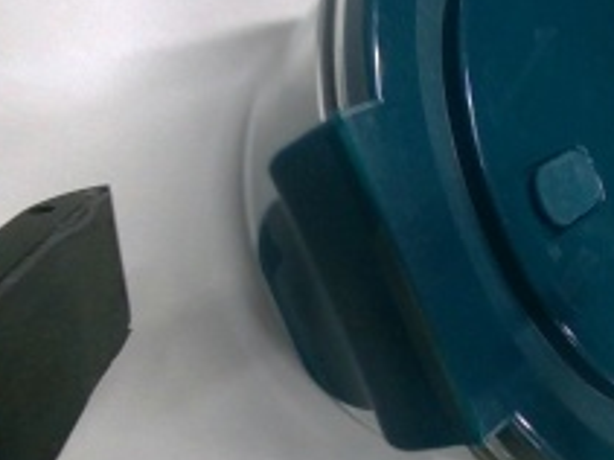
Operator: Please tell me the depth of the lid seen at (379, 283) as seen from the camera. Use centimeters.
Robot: About 9.2 centimeters
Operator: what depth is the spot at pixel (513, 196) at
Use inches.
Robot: About 4.2 inches
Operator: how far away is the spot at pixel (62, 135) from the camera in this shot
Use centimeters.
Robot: About 13.3 centimeters
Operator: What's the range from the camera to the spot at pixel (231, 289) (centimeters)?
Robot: About 14.8 centimeters
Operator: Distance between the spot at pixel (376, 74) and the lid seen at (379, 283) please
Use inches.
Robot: About 1.2 inches
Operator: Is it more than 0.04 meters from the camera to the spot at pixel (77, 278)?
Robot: Yes
